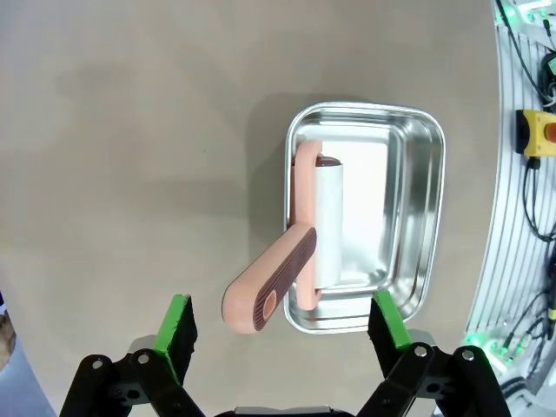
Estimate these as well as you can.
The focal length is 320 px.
Tell me the distance from the camera to the surface at 180,161. I need it in centimeters.
Answer:
About 26.2 cm.
Tell me the distance from the camera to the surface at 170,166. I need it in centimeters.
Answer:
About 26.2 cm.
Tell me the distance from the camera to the surface at 170,126. I need it in centimeters.
Answer:
About 25.4 cm.
Tell me the distance from the camera to the surface at 480,208. I need it in centimeters.
Answer:
About 30.1 cm.
Tell me the distance from the camera to the surface at 347,304. I need it in centimeters.
Answer:
About 28.9 cm.
Tell me the distance from the camera to the surface at 409,306. I need it in centimeters.
Answer:
About 26.2 cm.
